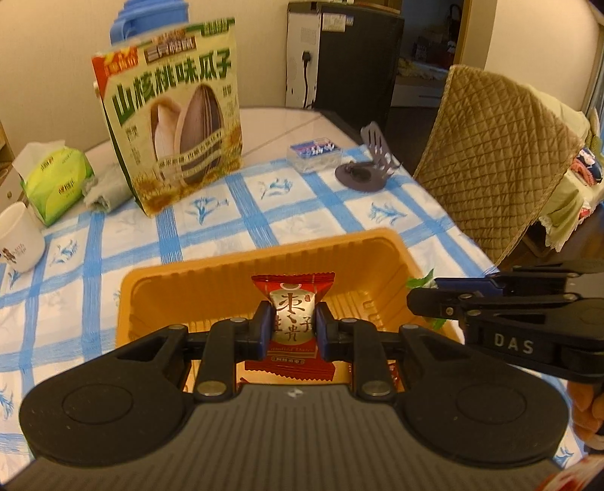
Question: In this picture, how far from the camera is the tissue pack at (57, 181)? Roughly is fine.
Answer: It's about 35 cm away.

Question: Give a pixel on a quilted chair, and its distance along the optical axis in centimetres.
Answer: (495, 151), 59 cm

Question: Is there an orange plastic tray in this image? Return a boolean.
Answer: True

